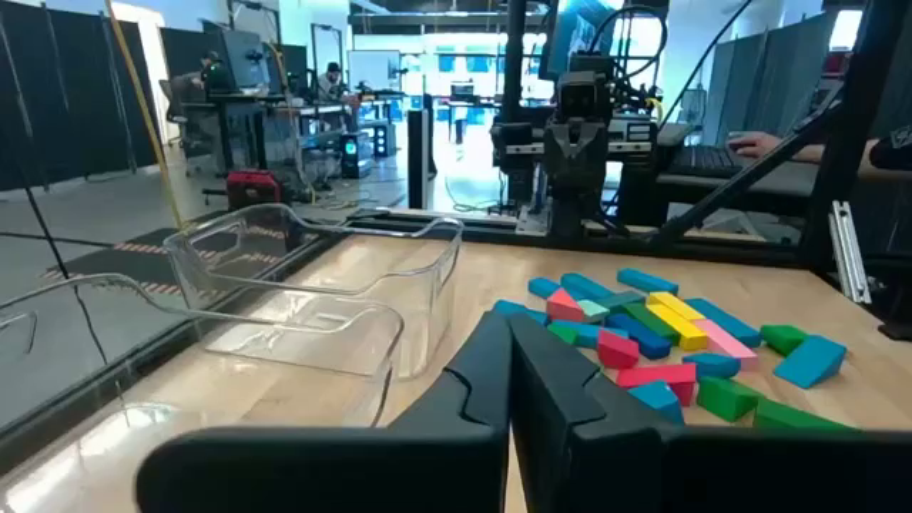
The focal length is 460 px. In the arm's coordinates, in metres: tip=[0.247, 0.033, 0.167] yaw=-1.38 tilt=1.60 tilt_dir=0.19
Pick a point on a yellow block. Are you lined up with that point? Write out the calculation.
Yellow block: at (694, 339)
Going straight down, the gripper lands: below the image
Gap right in the image ≈ 0.219 m
Gap up in the image ≈ 0.303 m
Image right, in the arm's axes = (cos(yaw), sin(yaw)) = (cos(-1.38), sin(-1.38)) = (0.190, -0.982)
Image up, in the arm's axes = (-sin(yaw), cos(yaw)) = (0.982, 0.190)
Move = gap right × image right + gap up × image up = 0.219 × (0.190, -0.982) + 0.303 × (0.982, 0.190) = (0.339, -0.157) m
Goal = tip + move = (0.247, 0.033) + (0.339, -0.157) = (0.586, -0.124) m
Distance to move = √(0.339² + (-0.157)²) = 0.374 m
Lined up (within 0.02 m)? 0.374 ≥ 0.02, so no
